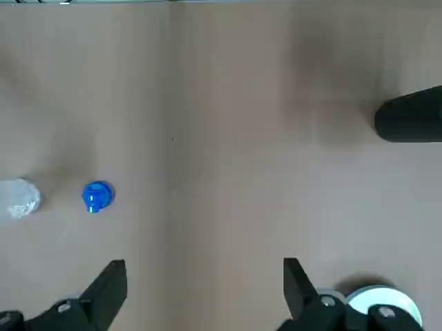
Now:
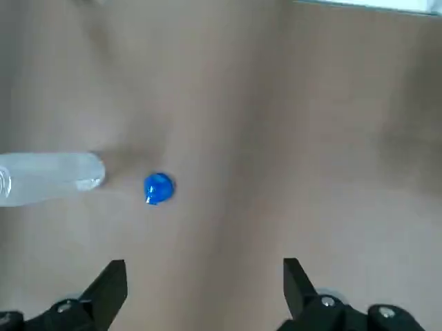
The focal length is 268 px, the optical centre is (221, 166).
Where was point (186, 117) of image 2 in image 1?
[107, 125]
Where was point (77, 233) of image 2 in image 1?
[24, 262]
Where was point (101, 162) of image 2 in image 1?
[33, 185]
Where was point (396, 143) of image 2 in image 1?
[292, 108]
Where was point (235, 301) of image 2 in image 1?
[193, 280]
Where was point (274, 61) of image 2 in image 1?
[175, 58]
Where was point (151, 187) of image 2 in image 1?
[90, 196]
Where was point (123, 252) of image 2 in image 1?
[77, 266]
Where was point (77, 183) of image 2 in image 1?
[10, 209]
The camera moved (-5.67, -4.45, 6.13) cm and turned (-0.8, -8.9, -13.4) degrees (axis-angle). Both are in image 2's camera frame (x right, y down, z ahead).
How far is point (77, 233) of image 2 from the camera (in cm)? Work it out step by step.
Match in image 1: (24, 262)
Lens distortion: small
Corrected for the turn = (24, 262) rotated by (0.8, 8.9, 13.4) degrees = (68, 210)
Shift in y = 210 − 233 = -23 px
Pixels from centre = 210 − 166 = 44 px
Depth = (focal length × move down − pixels from centre × move ahead) ÷ shift = (268 × (-4.45) − 44 × 6.13) ÷ (-23) = (-1192.6 − 269.72) ÷ (-23) = -1462.32 ÷ (-23) = 63.6 cm
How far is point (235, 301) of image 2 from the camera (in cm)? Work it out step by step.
Match in image 1: (193, 280)
Lens distortion: small
Corrected for the turn = (193, 280) rotated by (0.8, 8.9, 13.4) degrees = (210, 270)
Shift in y = 270 − 301 = -31 px
Pixels from centre = 270 − 166 = 104 px
Depth = (focal length × move down − pixels from centre × move ahead) ÷ shift = (268 × (-4.45) − 104 × 6.13) ÷ (-31) = (-1192.6 − 637.52) ÷ (-31) = -1830.12 ÷ (-31) = 59.0 cm
